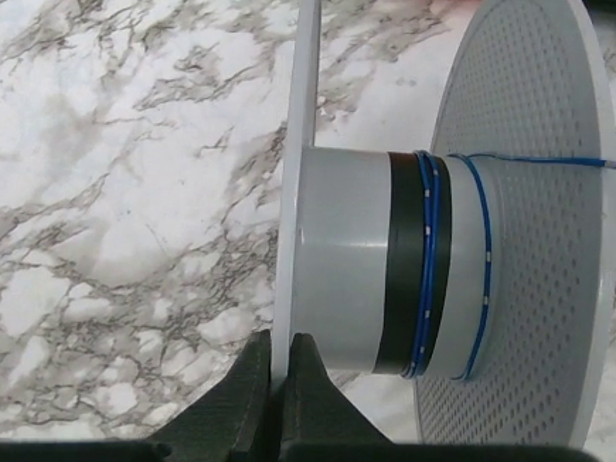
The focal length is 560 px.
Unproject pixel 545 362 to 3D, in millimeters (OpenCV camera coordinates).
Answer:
(56, 31, 128)

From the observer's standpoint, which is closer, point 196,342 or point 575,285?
point 575,285

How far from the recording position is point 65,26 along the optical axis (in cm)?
42.5

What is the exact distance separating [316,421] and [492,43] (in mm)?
137

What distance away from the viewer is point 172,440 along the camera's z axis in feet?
0.25

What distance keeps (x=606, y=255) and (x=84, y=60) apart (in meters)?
0.41

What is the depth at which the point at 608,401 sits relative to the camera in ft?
1.18

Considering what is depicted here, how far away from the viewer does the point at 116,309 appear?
0.39m

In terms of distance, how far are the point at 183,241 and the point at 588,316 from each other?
0.32 meters

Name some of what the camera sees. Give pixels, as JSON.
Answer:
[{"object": "thin blue cable", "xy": [425, 254]}]

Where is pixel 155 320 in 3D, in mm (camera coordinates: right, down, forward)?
(-108, 64, 388)

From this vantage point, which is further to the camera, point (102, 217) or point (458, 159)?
point (102, 217)

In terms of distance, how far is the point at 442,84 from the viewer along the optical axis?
0.40 m

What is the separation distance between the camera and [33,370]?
0.39 m

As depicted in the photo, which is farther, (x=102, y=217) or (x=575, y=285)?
(x=102, y=217)

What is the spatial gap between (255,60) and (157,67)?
72 millimetres

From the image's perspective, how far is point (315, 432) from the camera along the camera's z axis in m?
0.08

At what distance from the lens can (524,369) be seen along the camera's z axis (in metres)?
0.14
